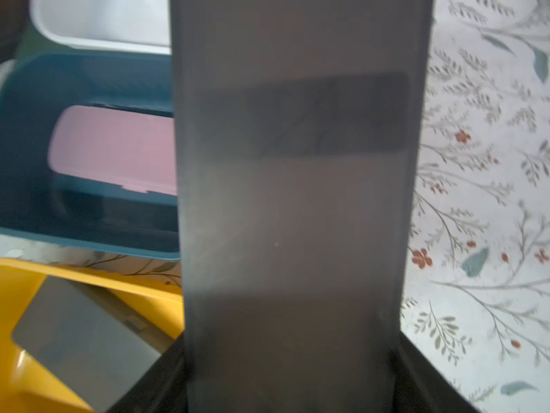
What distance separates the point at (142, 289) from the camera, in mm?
184 millimeters
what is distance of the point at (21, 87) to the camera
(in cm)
24.5 centimeters
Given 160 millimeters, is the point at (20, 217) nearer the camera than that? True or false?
False
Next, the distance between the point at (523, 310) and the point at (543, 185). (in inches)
4.6 inches
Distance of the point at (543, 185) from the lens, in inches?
8.3 inches
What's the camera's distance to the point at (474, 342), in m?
0.202 meters
